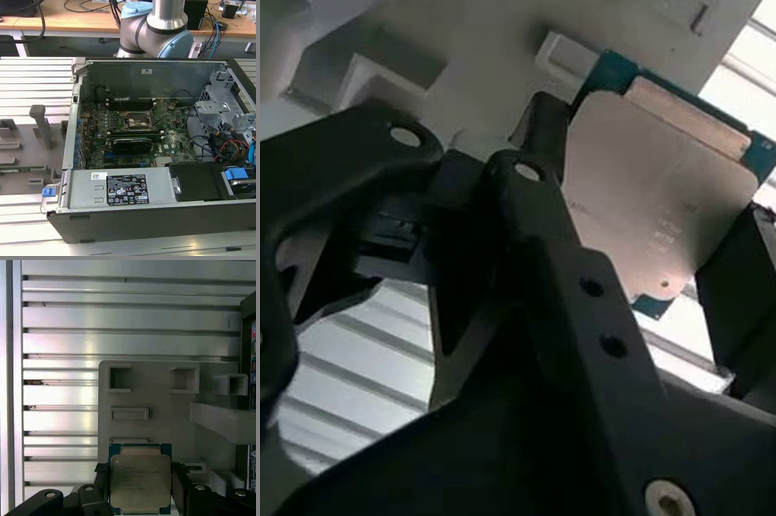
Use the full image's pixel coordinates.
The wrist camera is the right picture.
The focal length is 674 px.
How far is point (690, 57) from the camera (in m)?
0.305
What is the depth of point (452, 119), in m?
0.323
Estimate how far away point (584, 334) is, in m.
0.076
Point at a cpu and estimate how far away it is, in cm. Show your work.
Position in the image: (664, 192)
Endpoints: (570, 126), (722, 236)
Apparent size = sqrt((722 - 570)**2 + (236 - 126)**2) = 188 px
Real size ~ 4.2 cm
Distance from the camera = focal length * real size / apparent size = 674 * 4.2 / 188 = 15.1 cm
